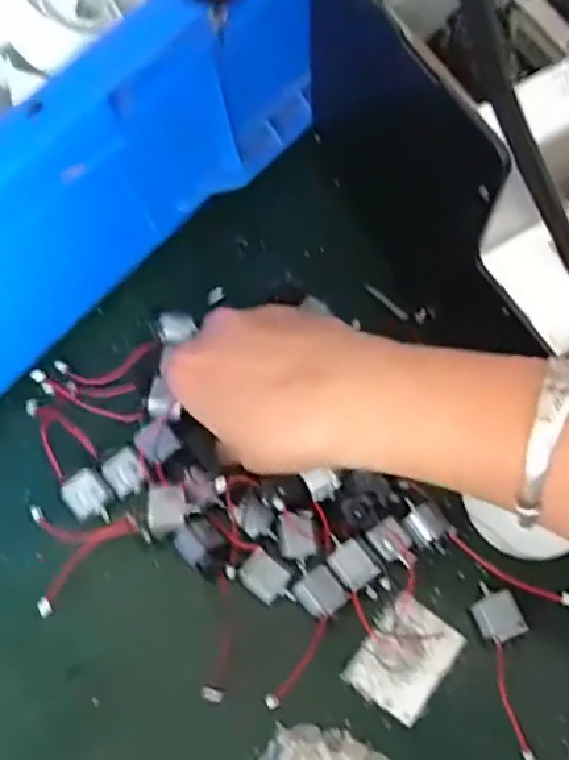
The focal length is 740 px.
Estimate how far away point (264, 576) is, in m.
0.332
